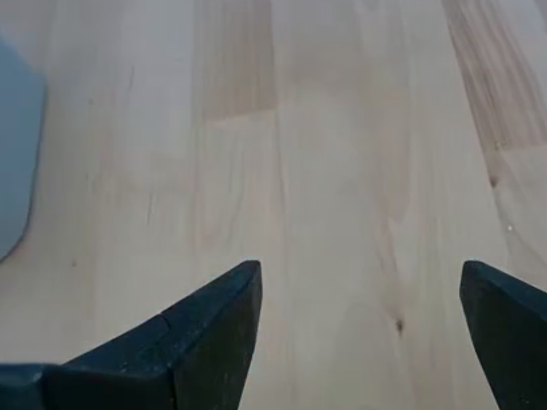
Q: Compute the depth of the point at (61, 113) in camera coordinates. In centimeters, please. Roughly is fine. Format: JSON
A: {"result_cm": 26}
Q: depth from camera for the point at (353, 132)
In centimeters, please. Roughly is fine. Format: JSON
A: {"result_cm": 21}
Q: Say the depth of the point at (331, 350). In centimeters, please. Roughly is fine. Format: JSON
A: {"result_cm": 17}
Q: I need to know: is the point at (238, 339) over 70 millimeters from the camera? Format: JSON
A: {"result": true}
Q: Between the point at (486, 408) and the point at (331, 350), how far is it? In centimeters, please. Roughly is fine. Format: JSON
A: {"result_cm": 6}
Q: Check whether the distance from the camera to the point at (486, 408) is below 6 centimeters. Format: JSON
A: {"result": false}
